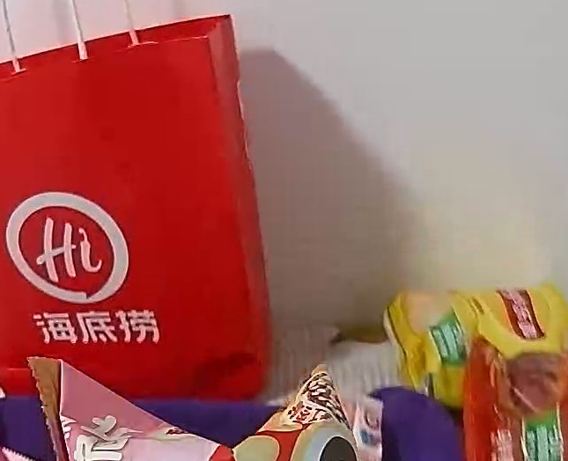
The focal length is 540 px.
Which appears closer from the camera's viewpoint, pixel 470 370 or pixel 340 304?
pixel 470 370

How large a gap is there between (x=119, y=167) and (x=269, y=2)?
0.572ft

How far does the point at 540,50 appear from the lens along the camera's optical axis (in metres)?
0.386

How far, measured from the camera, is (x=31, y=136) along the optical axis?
0.937ft

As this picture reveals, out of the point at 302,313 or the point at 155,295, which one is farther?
the point at 302,313

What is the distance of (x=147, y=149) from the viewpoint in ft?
0.960

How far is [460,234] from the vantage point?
460 millimetres

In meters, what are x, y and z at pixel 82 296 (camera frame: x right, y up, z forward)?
(-0.133, -0.041, 0.341)

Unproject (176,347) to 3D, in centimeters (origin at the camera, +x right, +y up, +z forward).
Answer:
(-7.4, -7.9, 36.0)

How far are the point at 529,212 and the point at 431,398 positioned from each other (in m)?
0.207

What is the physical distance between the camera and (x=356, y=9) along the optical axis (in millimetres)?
377

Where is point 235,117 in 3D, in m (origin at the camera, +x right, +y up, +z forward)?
(-0.028, 0.070, 0.326)

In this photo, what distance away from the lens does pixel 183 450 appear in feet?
0.302

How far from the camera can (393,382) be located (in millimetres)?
417

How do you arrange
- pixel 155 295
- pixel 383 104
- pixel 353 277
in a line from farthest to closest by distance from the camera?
pixel 353 277
pixel 383 104
pixel 155 295

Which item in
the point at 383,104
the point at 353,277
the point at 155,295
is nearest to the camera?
the point at 155,295

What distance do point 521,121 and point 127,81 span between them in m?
0.309

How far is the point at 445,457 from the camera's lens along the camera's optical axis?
29.8 cm

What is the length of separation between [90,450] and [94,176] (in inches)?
9.10

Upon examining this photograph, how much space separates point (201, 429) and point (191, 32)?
28.2 cm

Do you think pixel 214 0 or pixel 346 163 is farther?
pixel 346 163

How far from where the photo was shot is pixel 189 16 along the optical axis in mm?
376

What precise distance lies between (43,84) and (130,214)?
3.65 inches
